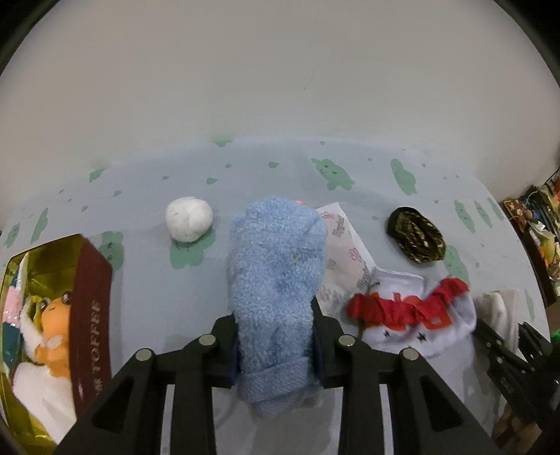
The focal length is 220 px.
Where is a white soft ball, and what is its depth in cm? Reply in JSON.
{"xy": [188, 223], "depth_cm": 17.5}
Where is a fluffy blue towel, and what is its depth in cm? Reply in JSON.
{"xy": [276, 276], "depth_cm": 10.4}
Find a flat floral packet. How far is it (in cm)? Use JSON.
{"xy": [345, 258], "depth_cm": 18.2}
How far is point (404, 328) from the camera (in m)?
0.140
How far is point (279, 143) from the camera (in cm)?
28.4
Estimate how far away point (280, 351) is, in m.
0.085
